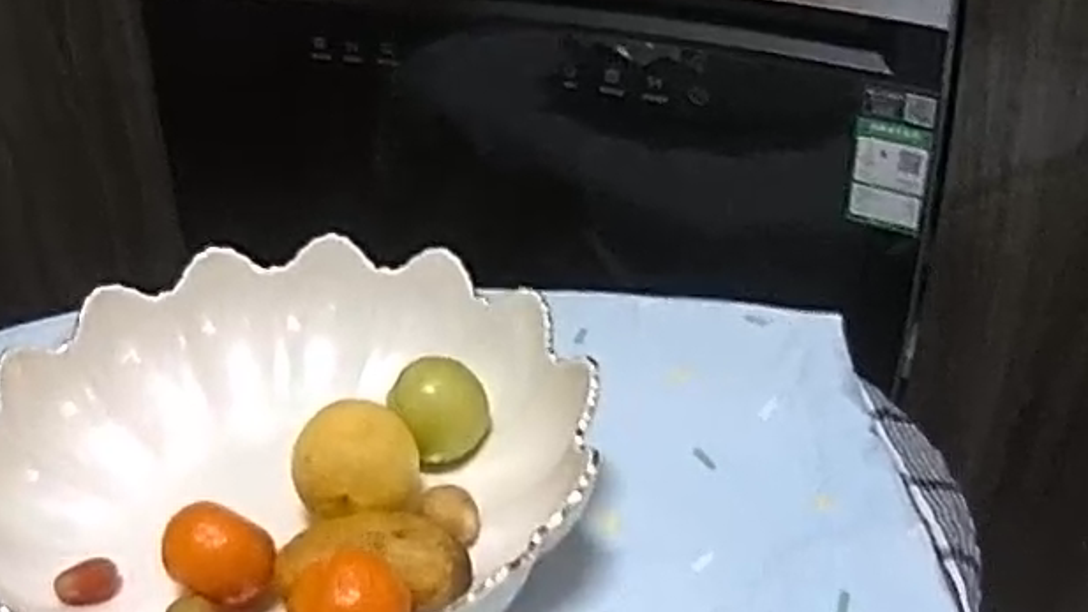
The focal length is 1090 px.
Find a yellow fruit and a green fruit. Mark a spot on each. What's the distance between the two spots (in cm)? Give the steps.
Yellow fruit: at (353, 457), depth ≈ 44.2 cm
Green fruit: at (438, 410), depth ≈ 48.3 cm
Difference across the image ≈ 4.1 cm
Depth difference = 48.3 - 44.2 = 4.1 cm
Total distance = √(difference across the image² + depth difference²) = √(4.1² + 4.1²) = 5.8 cm
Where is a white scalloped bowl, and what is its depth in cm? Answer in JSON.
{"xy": [147, 410], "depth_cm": 53.0}
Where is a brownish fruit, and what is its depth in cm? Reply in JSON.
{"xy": [411, 554], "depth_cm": 41.6}
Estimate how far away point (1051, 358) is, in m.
0.561
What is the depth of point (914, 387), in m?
0.625
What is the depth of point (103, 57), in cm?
82.2
